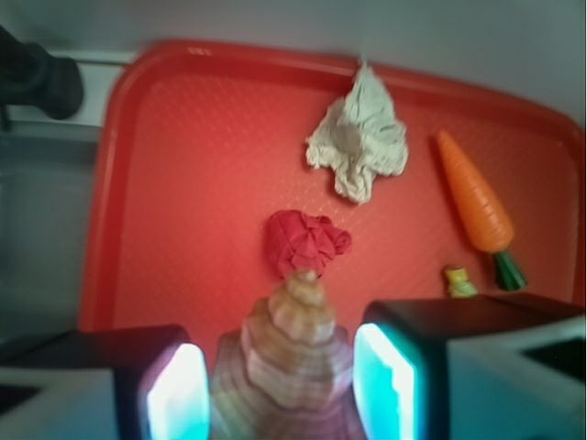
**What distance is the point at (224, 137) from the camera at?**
221 mm

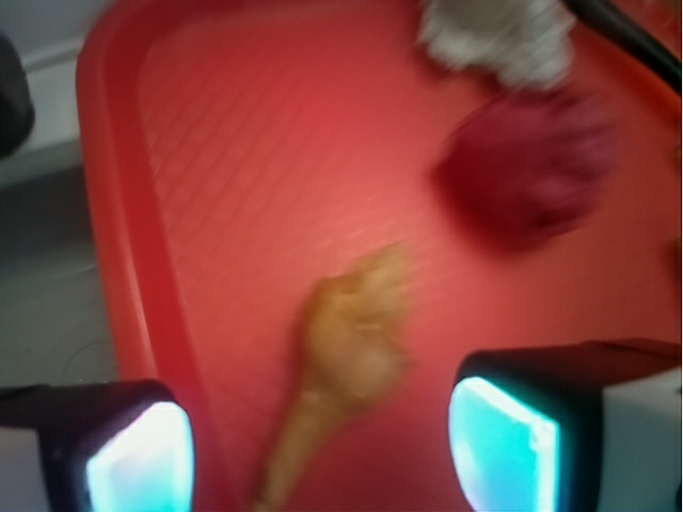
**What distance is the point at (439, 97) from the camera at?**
156 mm

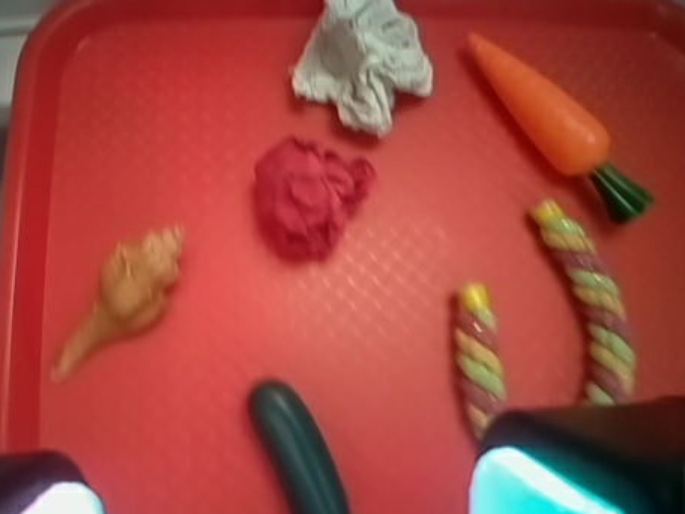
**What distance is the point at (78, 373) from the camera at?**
216 mm

